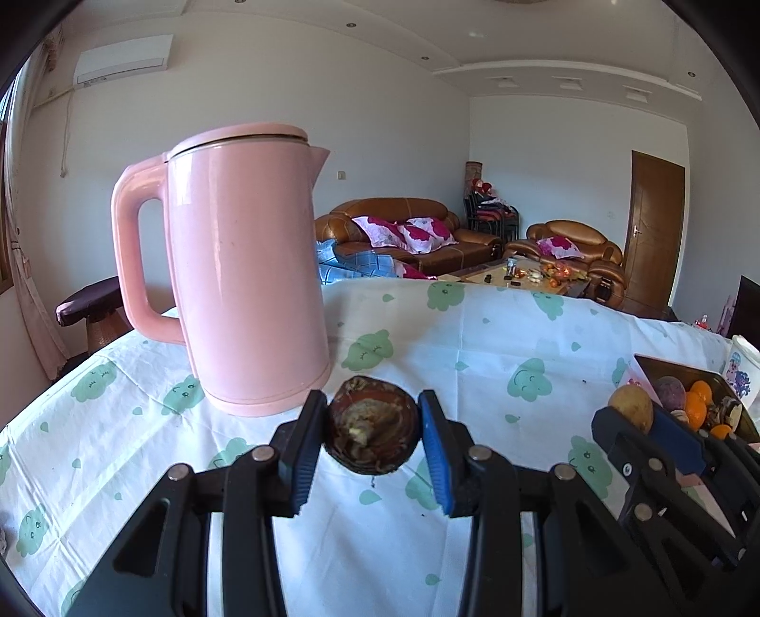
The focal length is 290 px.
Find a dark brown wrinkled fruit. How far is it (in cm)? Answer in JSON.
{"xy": [373, 427], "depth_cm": 9.9}
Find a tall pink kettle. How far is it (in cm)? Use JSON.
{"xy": [233, 189], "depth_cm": 16.4}
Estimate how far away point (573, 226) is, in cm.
298.7
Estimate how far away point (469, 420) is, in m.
0.228
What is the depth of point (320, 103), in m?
2.168
